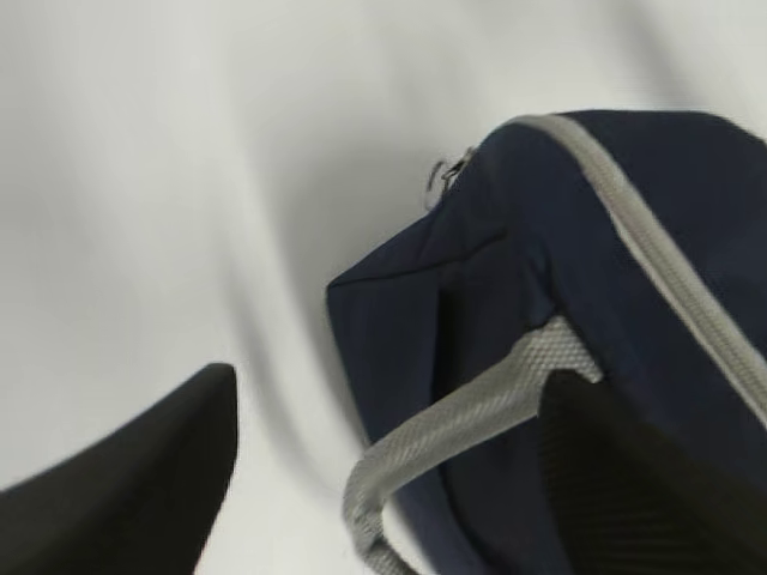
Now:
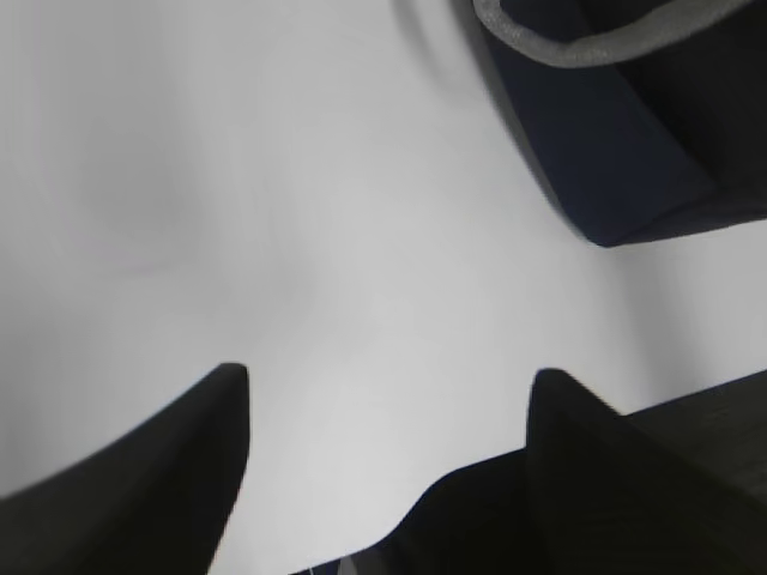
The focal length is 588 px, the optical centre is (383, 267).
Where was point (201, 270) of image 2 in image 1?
out of view
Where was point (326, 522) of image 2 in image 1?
out of view
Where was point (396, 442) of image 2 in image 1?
out of view
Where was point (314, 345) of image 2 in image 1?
out of view
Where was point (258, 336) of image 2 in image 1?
out of view
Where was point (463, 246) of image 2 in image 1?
out of view
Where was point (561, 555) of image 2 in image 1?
on the gripper
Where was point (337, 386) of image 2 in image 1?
out of view
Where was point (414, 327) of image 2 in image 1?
out of view
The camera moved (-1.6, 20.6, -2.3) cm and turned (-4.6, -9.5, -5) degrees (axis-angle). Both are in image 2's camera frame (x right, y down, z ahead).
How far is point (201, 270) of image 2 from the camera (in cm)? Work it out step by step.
Same point in image 1: out of view, so can't triangulate
Depth by eye ≈ 28.0 cm
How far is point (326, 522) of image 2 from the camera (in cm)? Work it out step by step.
Same point in image 1: out of view, so can't triangulate
Depth by eye ≈ 27.7 cm
